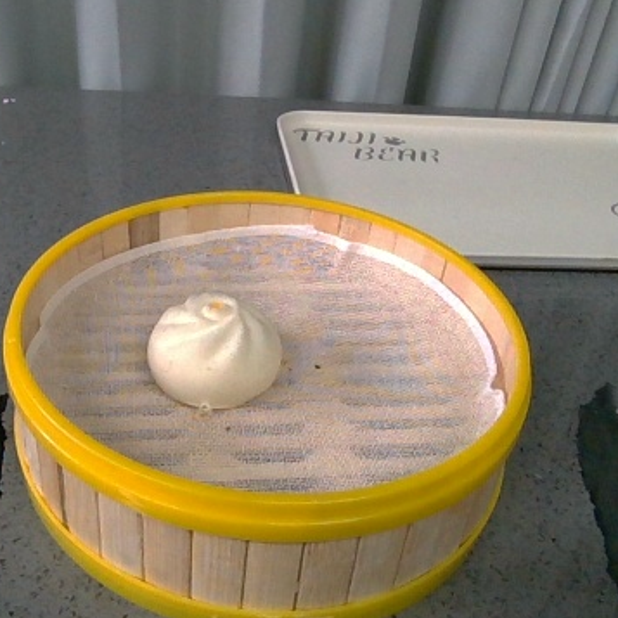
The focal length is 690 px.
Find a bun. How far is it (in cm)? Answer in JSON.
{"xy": [212, 350], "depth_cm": 28.6}
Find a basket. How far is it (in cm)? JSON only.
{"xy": [258, 516], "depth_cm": 20.6}
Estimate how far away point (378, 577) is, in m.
0.228
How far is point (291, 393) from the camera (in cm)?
30.9
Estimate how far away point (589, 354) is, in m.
0.393
